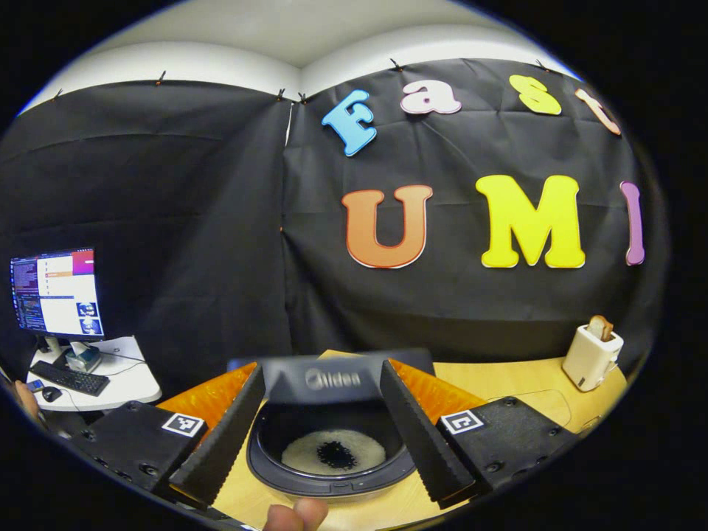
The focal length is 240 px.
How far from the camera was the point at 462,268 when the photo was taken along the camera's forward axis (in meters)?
0.623

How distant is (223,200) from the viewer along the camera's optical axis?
74.4 centimetres

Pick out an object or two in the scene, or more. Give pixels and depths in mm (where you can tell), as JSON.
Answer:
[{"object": "monitor", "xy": [56, 293]}, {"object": "white toaster", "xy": [591, 352]}, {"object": "wooden table", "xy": [504, 380], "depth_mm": 484}, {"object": "clear lid", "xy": [538, 403]}, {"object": "rice cooker", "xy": [331, 450]}]

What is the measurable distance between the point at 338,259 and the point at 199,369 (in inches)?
28.98

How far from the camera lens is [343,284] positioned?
799 millimetres

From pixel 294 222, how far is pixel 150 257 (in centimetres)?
57.4

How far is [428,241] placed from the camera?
2.215ft

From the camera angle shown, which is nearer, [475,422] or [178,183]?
[475,422]

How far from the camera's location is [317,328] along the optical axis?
884 mm

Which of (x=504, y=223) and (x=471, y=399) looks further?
(x=504, y=223)

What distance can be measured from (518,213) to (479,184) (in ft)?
0.488

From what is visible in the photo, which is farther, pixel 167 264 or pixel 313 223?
pixel 313 223

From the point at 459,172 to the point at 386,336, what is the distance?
62.9 centimetres

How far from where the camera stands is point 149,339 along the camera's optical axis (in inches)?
21.72

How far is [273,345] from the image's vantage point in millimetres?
917

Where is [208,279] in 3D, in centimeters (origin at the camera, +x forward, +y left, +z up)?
(72.5, 51.7, -5.5)

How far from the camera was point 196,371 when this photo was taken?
2.225 feet

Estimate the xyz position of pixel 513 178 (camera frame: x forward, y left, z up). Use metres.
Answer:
(0.510, -0.459, 0.272)
